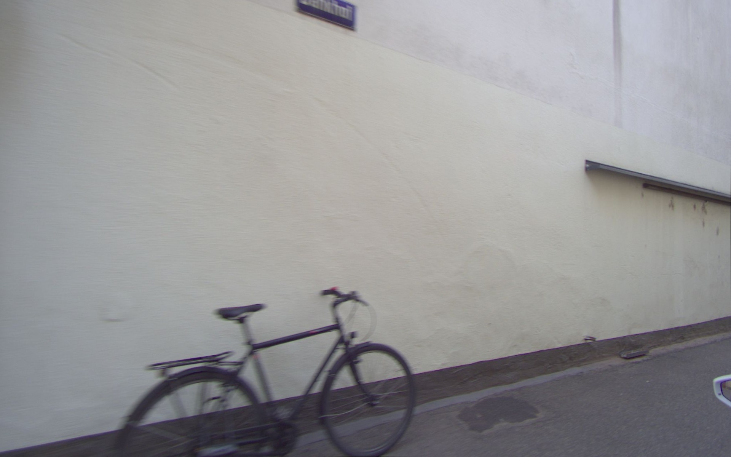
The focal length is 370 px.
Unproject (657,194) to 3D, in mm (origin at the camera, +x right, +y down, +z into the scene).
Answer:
(4171, -506, 5412)

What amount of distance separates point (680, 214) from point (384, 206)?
5.45 m

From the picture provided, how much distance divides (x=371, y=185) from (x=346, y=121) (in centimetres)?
51

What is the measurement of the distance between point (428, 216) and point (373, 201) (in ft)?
1.87

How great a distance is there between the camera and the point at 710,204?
6399mm

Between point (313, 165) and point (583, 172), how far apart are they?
3.47 meters

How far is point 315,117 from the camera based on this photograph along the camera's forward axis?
2715mm

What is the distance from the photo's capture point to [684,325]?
5973 mm

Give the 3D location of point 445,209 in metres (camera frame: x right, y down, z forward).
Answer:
(0.69, -0.19, 3.37)

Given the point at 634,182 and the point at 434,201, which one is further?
the point at 634,182

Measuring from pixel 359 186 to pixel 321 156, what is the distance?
1.25 ft

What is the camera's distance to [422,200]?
322cm

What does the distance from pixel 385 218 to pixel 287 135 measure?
100cm

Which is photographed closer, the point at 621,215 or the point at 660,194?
the point at 621,215

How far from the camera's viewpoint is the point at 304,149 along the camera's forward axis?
2.69 meters

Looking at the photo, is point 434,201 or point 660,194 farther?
point 660,194

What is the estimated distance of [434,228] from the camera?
131 inches

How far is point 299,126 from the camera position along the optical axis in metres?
2.67

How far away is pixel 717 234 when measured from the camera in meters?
6.60

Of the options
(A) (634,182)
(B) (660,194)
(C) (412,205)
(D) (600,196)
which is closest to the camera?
(C) (412,205)

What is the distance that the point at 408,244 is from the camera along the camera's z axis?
318cm

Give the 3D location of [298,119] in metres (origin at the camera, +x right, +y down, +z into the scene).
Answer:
(-0.50, -0.76, 2.66)

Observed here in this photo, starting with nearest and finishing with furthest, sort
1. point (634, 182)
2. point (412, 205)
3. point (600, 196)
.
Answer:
point (412, 205) < point (600, 196) < point (634, 182)
